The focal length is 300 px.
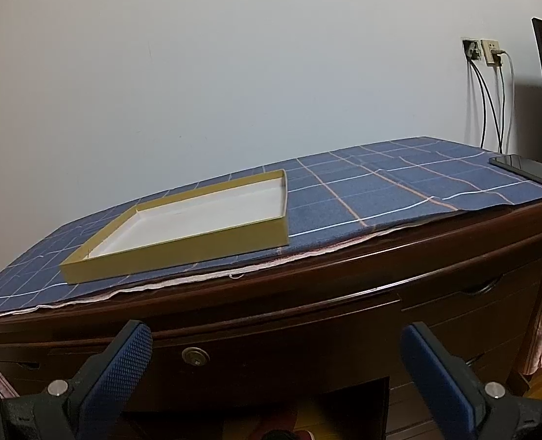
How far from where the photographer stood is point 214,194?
0.55 m

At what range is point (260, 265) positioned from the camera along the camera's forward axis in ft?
0.91

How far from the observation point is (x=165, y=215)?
503 millimetres

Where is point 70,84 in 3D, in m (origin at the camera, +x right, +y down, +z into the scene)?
(-0.606, -0.419, 0.707)

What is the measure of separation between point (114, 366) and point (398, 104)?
0.95 metres

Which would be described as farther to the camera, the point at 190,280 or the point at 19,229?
the point at 19,229

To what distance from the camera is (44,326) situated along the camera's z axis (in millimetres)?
275

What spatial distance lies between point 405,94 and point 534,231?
0.69 metres

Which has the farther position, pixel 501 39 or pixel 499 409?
pixel 501 39

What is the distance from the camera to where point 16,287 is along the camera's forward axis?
0.36m

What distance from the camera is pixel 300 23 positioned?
72.5 cm

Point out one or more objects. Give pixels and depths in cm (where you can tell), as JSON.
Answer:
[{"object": "wall socket", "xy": [487, 50], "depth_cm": 76.7}, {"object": "lock", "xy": [195, 356]}, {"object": "phone", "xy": [531, 169]}]

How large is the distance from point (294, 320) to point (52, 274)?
15.05 inches

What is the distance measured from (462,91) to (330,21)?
0.50 m

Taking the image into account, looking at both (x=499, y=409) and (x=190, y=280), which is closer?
(x=499, y=409)

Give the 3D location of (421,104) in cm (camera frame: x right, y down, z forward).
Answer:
(47.1, -36.7, 82.5)

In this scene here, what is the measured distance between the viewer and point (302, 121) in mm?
818

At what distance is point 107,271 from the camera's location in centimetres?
32.1
